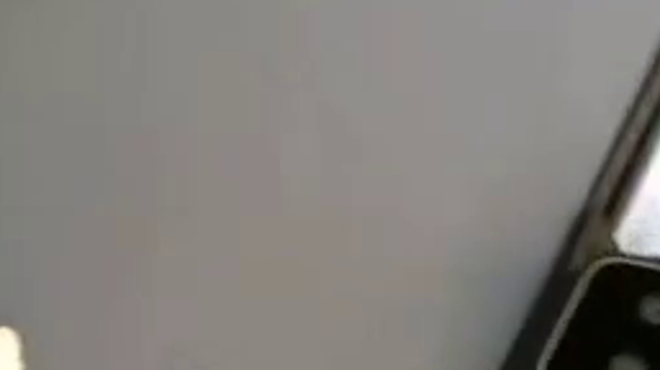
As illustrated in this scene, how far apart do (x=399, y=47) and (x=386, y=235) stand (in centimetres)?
4.3

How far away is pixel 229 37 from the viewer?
163 millimetres

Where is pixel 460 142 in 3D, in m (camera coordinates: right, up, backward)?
(0.031, 0.010, -0.215)

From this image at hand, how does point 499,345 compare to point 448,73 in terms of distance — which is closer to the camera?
point 448,73

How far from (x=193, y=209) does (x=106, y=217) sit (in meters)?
0.019

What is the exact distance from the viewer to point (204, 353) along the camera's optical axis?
0.163 m

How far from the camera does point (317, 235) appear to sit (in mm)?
183

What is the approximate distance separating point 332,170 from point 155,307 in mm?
52

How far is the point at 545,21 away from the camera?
0.235m

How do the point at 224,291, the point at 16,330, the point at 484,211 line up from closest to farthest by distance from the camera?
the point at 16,330 < the point at 224,291 < the point at 484,211

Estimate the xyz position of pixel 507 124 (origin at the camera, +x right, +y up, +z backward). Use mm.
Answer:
(45, 15, -228)

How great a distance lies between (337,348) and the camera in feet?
0.624

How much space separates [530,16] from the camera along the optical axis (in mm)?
230

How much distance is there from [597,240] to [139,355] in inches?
6.00

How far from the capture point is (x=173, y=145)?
6.10 inches

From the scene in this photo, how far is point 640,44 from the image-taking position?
0.271 metres

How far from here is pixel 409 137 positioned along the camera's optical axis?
0.660 feet

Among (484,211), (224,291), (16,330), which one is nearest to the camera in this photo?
(16,330)

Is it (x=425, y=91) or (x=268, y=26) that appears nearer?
(x=268, y=26)

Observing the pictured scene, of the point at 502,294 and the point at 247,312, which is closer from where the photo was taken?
the point at 247,312

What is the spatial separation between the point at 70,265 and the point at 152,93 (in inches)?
1.37

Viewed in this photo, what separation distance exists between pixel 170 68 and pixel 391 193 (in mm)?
67

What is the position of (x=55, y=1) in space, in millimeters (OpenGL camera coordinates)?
(-46, 30, -136)
